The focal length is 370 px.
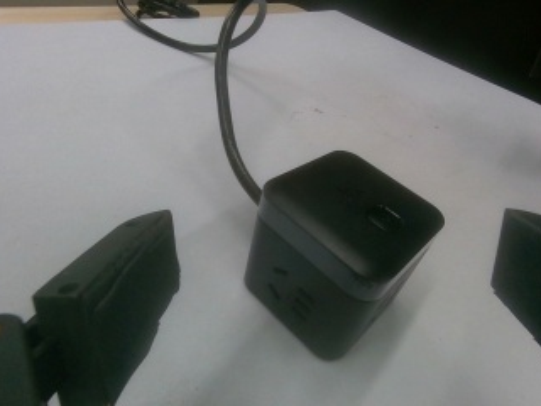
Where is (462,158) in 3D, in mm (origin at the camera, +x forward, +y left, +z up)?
(315, -172, 40)

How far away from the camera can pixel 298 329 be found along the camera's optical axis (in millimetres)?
152

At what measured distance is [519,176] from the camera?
1.023ft

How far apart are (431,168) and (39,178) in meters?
0.270

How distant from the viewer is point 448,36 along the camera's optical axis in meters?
0.604

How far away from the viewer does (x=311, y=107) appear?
12.86 inches

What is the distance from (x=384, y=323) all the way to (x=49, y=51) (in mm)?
319

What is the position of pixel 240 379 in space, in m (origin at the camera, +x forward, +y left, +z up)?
(0.143, 0.011, -0.069)

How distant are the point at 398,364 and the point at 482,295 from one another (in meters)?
0.078

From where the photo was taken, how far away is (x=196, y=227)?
0.197 m

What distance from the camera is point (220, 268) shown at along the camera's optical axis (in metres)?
0.180

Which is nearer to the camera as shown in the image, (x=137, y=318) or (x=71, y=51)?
(x=137, y=318)

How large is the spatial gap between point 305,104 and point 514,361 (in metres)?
0.247

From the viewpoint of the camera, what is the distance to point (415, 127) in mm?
339

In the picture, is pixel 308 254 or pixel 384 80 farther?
pixel 384 80

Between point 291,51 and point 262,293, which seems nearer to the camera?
point 262,293

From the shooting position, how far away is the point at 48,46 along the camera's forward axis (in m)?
0.309
